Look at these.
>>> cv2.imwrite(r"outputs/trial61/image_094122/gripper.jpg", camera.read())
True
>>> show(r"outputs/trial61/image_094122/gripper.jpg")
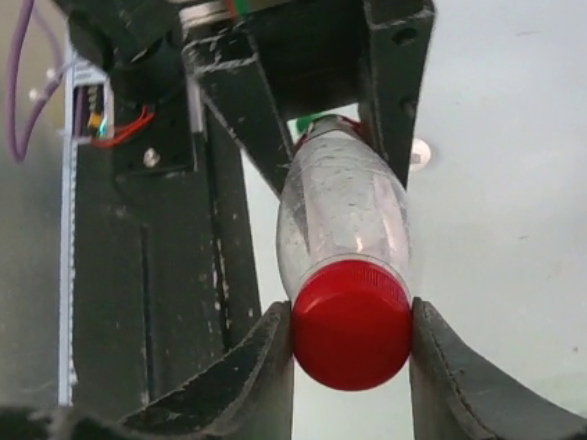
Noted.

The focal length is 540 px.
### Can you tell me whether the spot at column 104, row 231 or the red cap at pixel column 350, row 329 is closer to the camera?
the red cap at pixel column 350, row 329

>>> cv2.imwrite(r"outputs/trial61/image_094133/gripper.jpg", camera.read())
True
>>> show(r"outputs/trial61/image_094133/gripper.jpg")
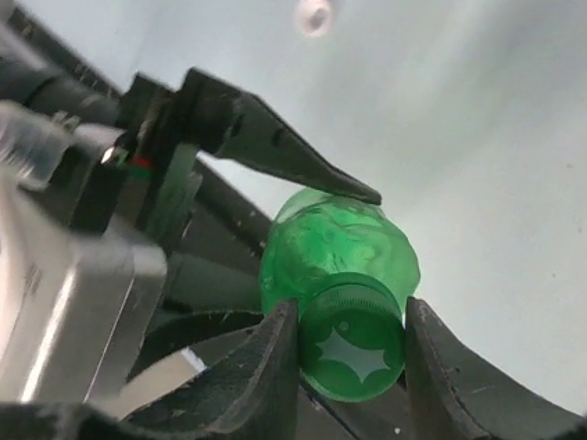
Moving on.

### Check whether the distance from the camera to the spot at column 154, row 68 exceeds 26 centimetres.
yep

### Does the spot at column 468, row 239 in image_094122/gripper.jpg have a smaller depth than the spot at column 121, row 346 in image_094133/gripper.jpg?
nope

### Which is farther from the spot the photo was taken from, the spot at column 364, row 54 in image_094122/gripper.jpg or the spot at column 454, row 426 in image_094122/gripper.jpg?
the spot at column 364, row 54 in image_094122/gripper.jpg

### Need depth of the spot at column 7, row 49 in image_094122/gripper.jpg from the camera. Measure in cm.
about 60.3 centimetres

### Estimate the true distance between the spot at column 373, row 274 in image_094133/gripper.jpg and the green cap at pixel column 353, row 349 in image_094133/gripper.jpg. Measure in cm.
about 4.4 centimetres

